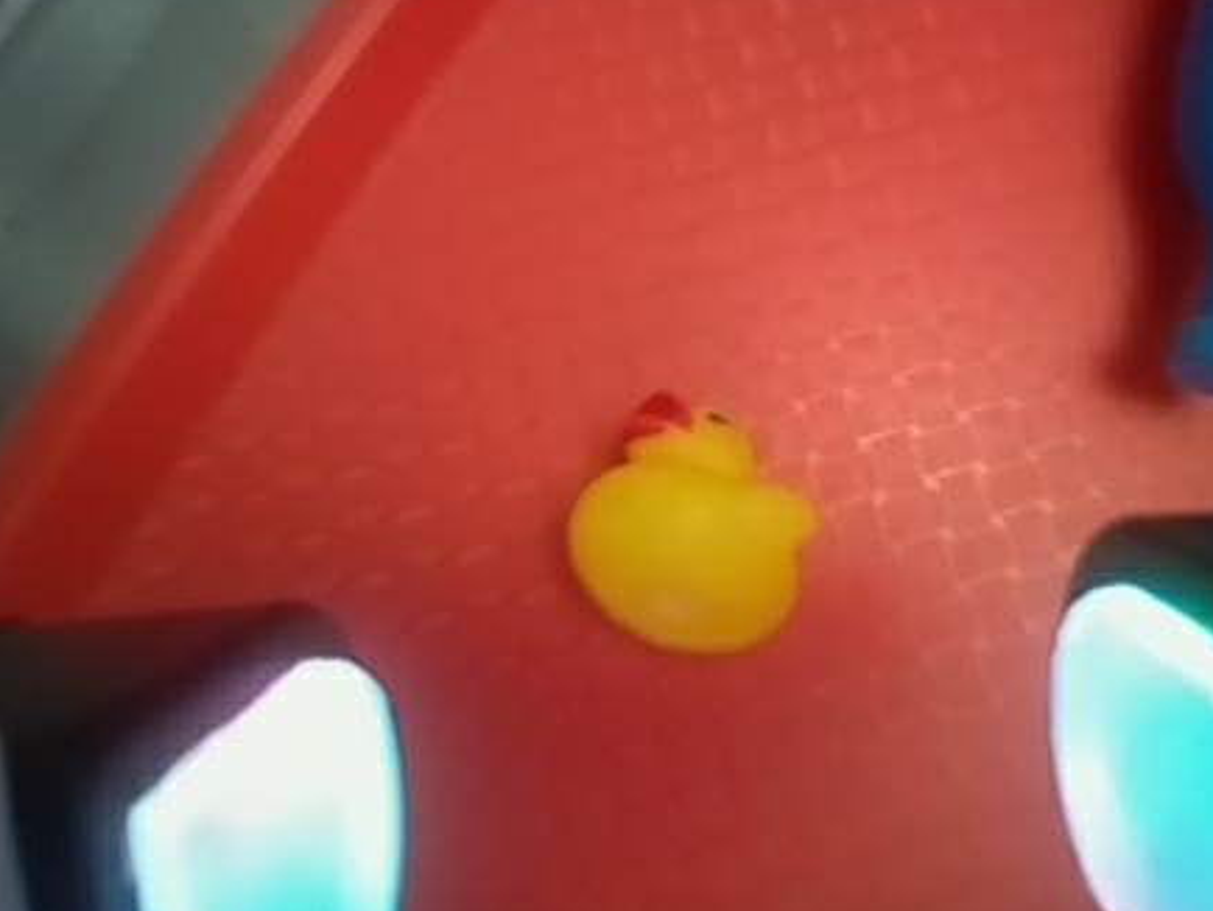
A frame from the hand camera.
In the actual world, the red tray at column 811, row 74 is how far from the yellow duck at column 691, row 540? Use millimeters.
~84 millimeters.
